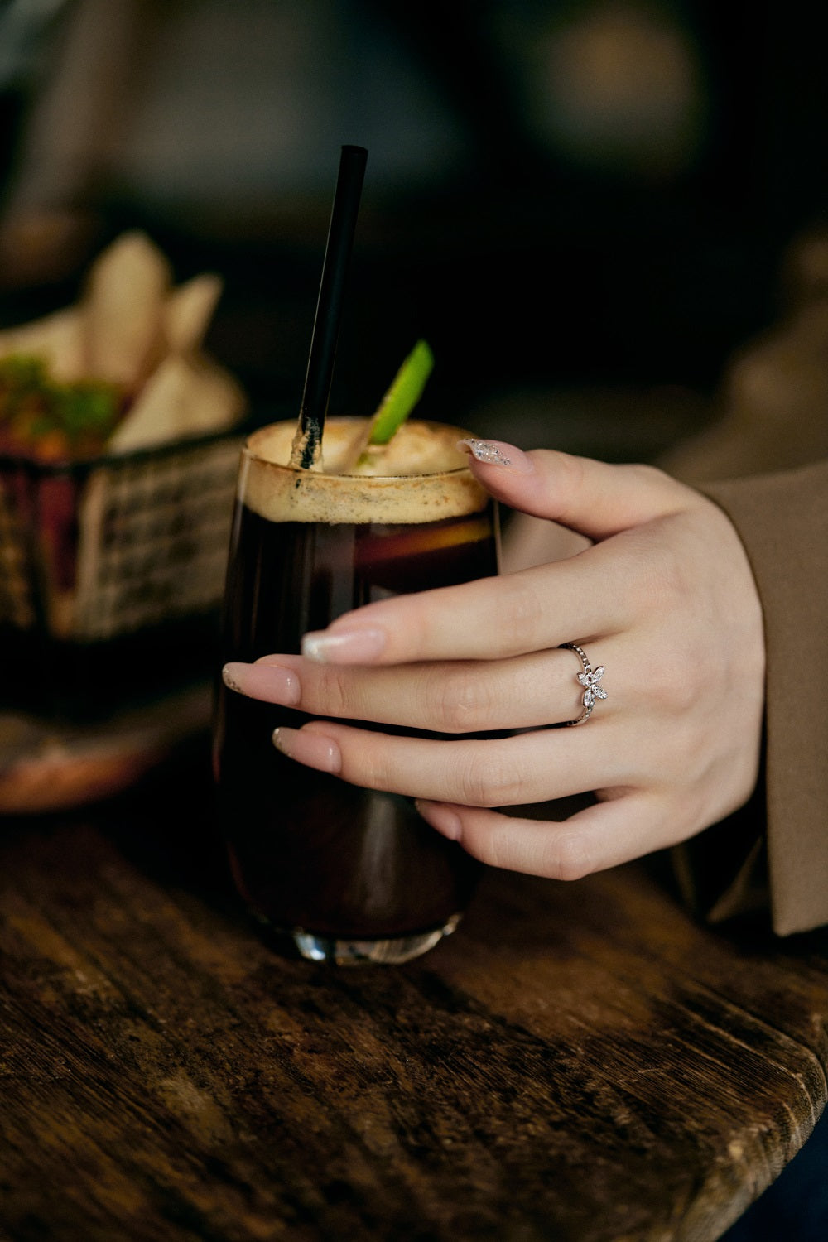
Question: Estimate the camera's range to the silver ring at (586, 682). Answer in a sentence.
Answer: From the lens, the silver ring at (586, 682) is about 39 cm away.

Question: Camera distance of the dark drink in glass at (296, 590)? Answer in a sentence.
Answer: Seen from the camera, the dark drink in glass at (296, 590) lies at a depth of 40 cm.

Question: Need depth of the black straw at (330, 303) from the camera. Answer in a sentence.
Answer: The distance between the lens and the black straw at (330, 303) is 38 cm.

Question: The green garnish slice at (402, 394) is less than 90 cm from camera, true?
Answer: Yes

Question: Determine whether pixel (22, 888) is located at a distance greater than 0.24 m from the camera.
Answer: Yes

